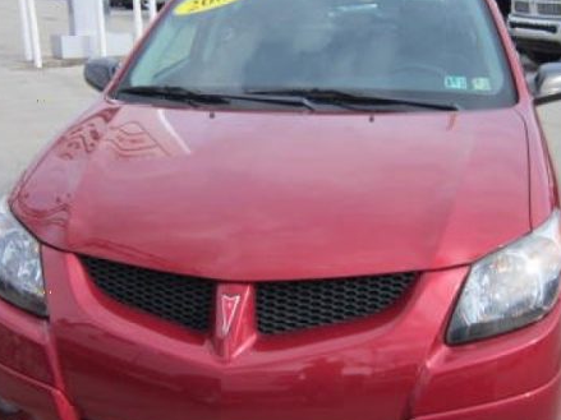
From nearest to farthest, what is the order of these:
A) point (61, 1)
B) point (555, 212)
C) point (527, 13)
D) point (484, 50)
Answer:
point (555, 212)
point (484, 50)
point (527, 13)
point (61, 1)

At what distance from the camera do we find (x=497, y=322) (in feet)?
7.71

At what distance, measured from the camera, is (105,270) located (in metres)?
2.47

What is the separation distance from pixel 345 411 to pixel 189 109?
1568 millimetres

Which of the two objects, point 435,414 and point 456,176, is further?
point 456,176

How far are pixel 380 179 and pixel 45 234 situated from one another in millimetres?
1037

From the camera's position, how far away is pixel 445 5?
3961 millimetres

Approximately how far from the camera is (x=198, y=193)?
8.66 ft

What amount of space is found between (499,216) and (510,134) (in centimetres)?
63

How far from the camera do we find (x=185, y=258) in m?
2.37

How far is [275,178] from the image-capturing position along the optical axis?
269cm

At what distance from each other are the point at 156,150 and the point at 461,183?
1.05 meters

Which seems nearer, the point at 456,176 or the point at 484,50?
the point at 456,176

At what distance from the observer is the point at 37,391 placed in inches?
96.0

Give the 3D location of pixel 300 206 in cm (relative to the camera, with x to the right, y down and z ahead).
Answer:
(6, -1, 253)

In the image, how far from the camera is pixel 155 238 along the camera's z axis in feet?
8.05

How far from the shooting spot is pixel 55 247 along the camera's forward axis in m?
2.54

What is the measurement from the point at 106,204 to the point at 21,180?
543mm

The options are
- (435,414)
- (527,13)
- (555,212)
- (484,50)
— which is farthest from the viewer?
(527,13)

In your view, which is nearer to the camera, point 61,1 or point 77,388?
point 77,388

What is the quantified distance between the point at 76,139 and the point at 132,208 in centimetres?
72

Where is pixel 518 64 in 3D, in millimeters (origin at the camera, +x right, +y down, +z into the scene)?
(1007, -617, 3640)

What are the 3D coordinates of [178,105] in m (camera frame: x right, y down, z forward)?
(-0.41, -0.42, 3.44)
